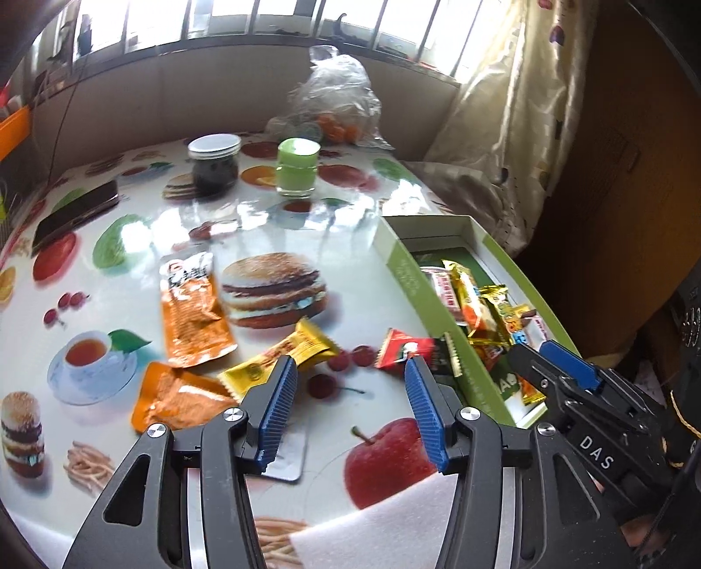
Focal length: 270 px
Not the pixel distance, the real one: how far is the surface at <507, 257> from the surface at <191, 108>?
Approximately 621 millimetres.

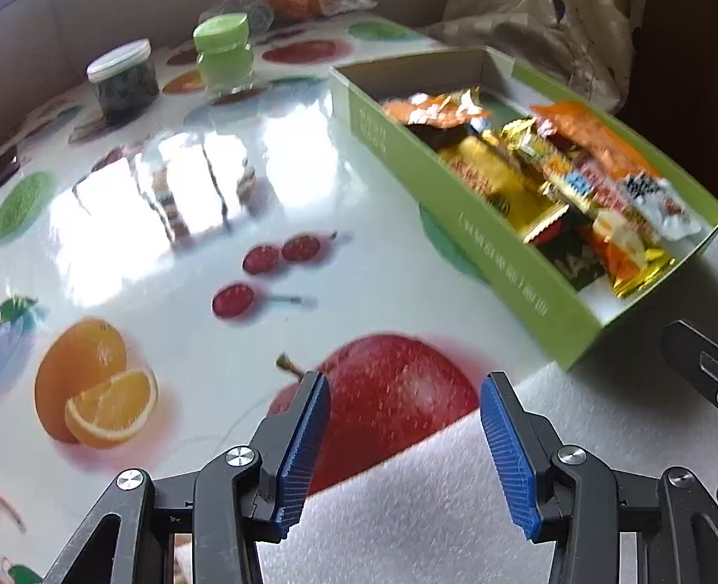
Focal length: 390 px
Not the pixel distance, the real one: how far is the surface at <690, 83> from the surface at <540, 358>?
Approximately 854 millimetres.

